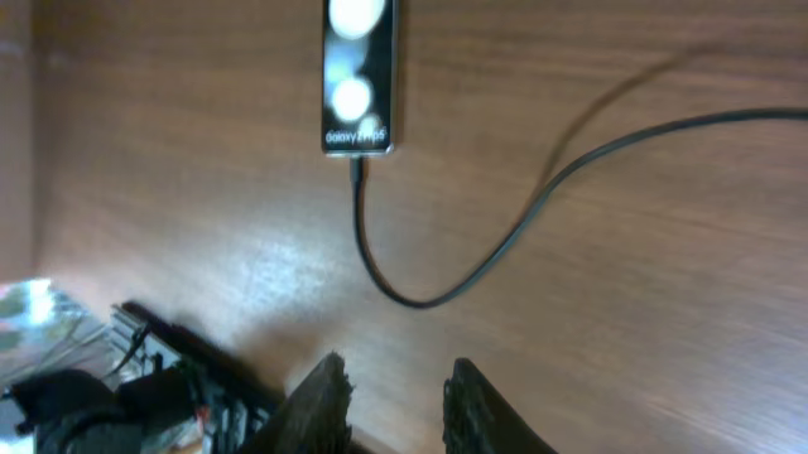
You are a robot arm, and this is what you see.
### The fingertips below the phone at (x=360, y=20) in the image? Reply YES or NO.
YES

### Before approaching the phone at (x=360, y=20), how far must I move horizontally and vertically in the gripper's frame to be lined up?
left: 33 mm and up: 85 mm

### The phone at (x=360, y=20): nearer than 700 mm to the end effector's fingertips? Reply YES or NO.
YES

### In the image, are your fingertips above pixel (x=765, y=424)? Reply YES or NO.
YES

